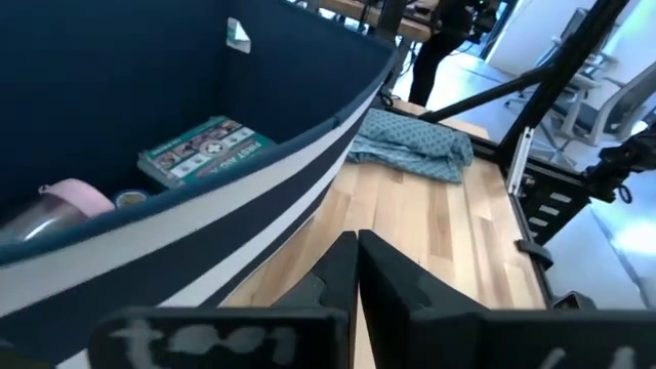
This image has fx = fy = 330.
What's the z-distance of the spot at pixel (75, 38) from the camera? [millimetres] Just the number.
303

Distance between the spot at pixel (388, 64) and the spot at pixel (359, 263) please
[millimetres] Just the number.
285

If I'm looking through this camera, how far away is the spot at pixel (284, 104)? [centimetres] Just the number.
45.6

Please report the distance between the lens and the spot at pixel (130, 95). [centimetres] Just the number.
37.4

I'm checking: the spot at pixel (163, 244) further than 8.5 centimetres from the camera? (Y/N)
Y.

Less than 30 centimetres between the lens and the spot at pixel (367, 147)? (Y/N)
N.

